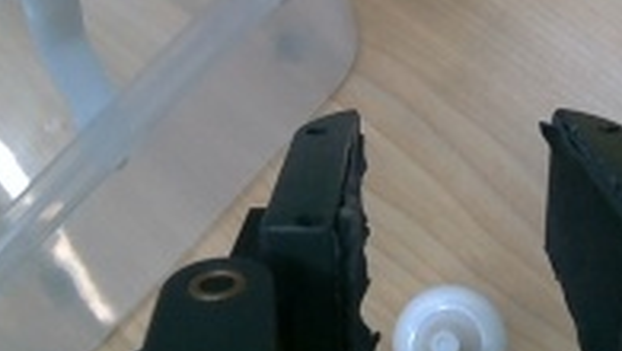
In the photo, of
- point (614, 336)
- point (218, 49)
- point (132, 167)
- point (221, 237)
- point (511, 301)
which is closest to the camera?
point (614, 336)

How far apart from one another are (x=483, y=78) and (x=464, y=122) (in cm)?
1.9

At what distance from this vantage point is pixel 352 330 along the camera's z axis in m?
0.081

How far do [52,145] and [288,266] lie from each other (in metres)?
0.224

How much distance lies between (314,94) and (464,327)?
0.103m

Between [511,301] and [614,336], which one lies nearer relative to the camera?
[614,336]

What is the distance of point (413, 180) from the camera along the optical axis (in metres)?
0.247

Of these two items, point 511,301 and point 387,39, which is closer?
point 511,301

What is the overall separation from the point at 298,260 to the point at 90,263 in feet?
0.508

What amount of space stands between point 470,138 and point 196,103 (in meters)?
0.103

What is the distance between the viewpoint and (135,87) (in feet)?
0.526

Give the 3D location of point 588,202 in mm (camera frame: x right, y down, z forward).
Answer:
(34, 3, 83)

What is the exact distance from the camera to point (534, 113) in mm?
243

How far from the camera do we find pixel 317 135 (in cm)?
10.2

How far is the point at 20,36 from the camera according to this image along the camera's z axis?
0.293 m

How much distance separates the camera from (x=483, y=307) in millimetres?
182

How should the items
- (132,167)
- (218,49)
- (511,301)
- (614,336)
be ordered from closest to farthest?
(614,336)
(218,49)
(132,167)
(511,301)

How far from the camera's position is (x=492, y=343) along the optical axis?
0.180m

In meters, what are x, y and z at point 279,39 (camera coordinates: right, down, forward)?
(-0.009, -0.040, 0.202)

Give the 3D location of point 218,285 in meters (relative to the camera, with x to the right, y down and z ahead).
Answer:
(-0.009, 0.011, 0.074)

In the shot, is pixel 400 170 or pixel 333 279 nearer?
pixel 333 279

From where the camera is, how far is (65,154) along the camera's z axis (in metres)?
0.159

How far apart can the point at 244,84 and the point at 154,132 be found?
0.107 ft
